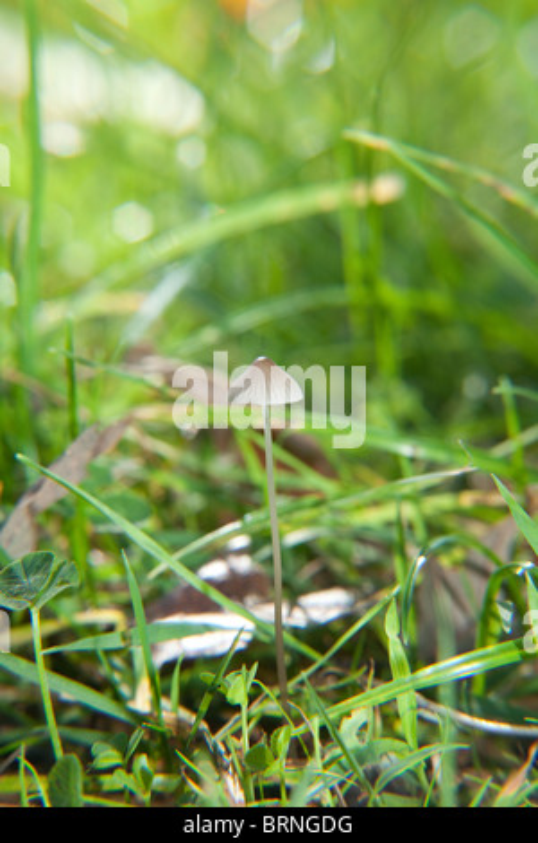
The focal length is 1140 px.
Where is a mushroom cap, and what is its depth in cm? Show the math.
Location: (264, 384)
Endpoints: (232, 382), (302, 390)
Apparent span = sqrt((302 - 232)^2 + (390 - 382)^2) = 70 px
Real span ≈ 1.3 cm
Depth = focal length * real span / apparent span = 1140 * 1.3 / 70 = 21.2 cm
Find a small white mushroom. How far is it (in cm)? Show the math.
Location: (266, 397)
Endpoints: (262, 357), (284, 705)
Apparent span = sqrt((284 - 262)^2 + (705 - 357)^2) = 349 px
Real span ≈ 6.2 cm
Depth = focal length * real span / apparent span = 1140 * 6.2 / 349 = 20.3 cm
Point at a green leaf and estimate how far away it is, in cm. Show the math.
Location: (400, 673)
Endpoints: (390, 605), (413, 748)
Apparent span = sqrt((413 - 390)^2 + (748 - 605)^2) = 145 px
Real span ≈ 2.7 cm
Depth = focal length * real span / apparent span = 1140 * 2.7 / 145 = 21.2 cm
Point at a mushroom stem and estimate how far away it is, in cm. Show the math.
Location: (275, 558)
Endpoints: (268, 404), (286, 705)
Apparent span = sqrt((286 - 268)^2 + (705 - 404)^2) = 302 px
Real span ≈ 5.6 cm
Depth = focal length * real span / apparent span = 1140 * 5.6 / 302 = 21.1 cm
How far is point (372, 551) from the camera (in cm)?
27.8
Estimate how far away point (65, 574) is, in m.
0.213
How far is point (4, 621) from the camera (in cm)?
23.9
